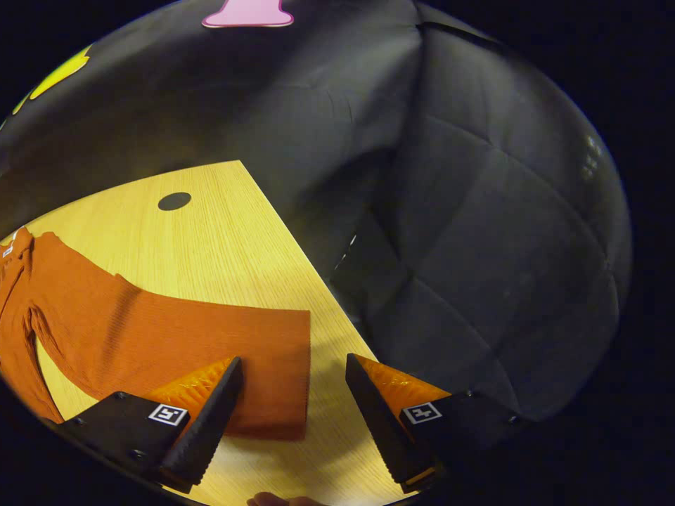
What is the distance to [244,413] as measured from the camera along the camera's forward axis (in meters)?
0.107

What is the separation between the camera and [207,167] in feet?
1.167

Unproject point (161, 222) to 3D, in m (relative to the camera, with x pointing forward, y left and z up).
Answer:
(0.224, 0.225, 0.048)

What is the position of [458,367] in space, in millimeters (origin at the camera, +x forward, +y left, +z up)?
(432, -315, -310)

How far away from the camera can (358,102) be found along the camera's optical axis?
0.362 meters

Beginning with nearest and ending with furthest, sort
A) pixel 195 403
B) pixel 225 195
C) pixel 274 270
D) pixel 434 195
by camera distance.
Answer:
pixel 195 403, pixel 274 270, pixel 225 195, pixel 434 195

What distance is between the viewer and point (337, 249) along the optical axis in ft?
2.357

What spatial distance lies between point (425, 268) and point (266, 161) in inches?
17.11

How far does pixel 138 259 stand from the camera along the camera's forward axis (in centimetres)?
17.5

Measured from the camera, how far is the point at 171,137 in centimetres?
27.2

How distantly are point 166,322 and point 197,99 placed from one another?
38.9cm

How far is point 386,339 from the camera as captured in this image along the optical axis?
2.142ft

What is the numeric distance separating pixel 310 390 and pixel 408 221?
1.515 feet

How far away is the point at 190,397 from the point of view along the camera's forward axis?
2.68 inches

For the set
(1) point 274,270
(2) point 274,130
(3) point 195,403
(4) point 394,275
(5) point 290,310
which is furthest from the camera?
(4) point 394,275

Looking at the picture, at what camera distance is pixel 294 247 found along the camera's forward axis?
24.7 centimetres

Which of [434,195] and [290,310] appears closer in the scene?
[290,310]

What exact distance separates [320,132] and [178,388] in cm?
47.8

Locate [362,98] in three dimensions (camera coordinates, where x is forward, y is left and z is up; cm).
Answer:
(35.9, -7.0, 35.6)

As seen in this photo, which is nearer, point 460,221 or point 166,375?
point 166,375

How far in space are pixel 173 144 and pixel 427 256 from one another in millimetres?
586

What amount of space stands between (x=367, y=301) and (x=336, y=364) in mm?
559
